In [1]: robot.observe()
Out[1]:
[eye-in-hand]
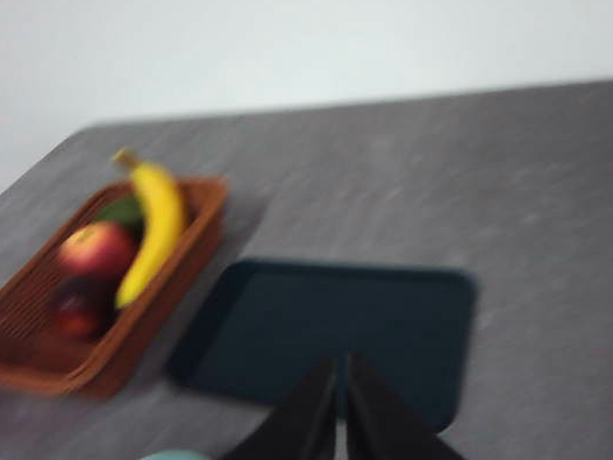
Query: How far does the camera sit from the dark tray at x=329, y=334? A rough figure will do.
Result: 47 cm
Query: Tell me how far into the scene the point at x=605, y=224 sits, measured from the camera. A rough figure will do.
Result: 47 cm
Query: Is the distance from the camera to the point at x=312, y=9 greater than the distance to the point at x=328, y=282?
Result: yep
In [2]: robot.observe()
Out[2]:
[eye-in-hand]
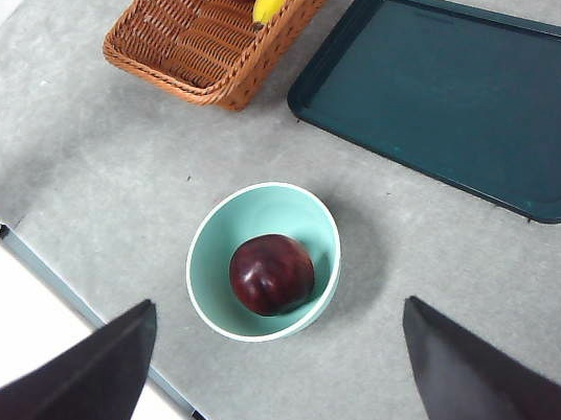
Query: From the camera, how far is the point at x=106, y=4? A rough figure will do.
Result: 64 cm
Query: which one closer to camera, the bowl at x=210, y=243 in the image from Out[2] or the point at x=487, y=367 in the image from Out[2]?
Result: the point at x=487, y=367 in the image from Out[2]
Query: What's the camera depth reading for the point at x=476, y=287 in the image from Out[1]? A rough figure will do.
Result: 46 cm
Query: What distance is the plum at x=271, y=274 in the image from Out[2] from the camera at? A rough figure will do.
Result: 33 cm
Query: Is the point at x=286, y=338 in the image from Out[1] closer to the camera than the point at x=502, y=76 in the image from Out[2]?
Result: nope
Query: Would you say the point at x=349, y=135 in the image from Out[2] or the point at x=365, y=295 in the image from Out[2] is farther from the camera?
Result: the point at x=349, y=135 in the image from Out[2]
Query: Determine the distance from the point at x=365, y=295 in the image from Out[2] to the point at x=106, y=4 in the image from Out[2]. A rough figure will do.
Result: 54 cm
